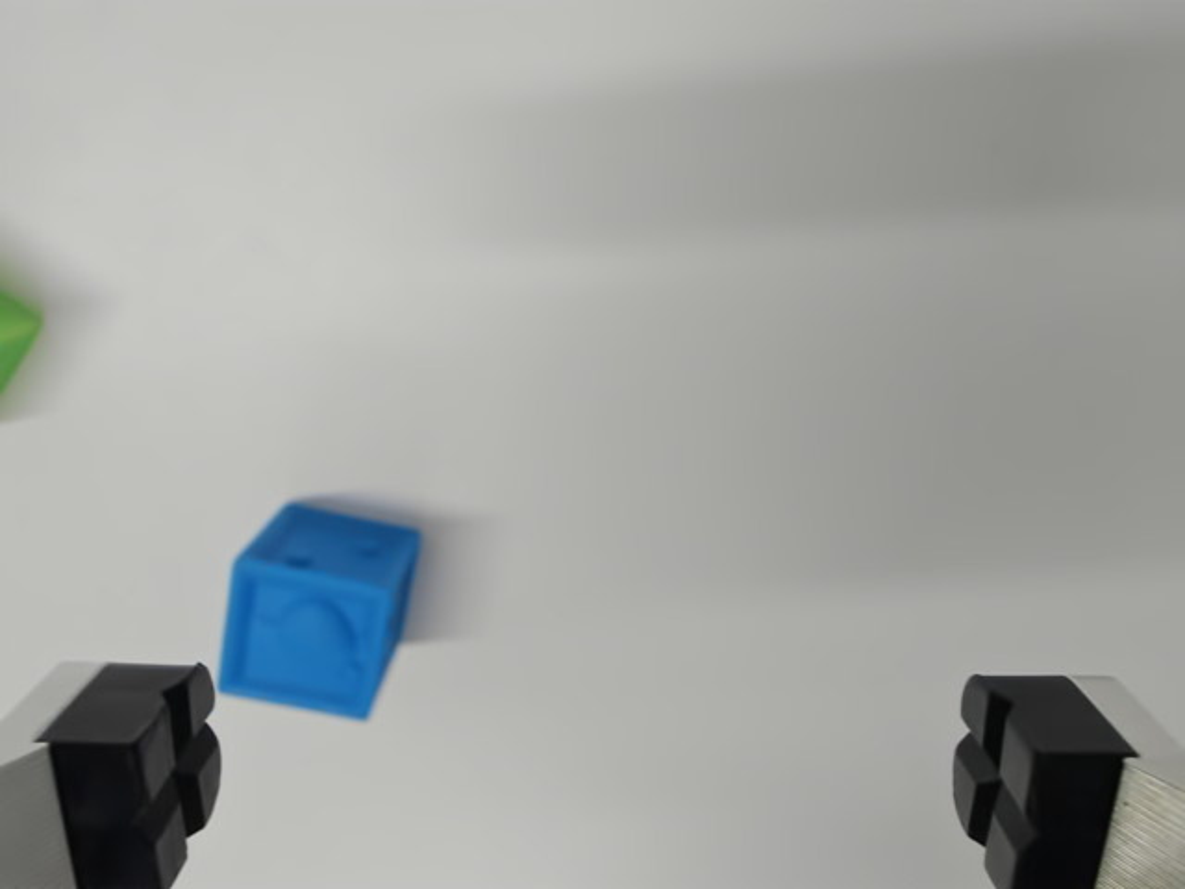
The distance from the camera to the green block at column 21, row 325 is 33.6 cm.
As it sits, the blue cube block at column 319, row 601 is 5.2 cm tall.
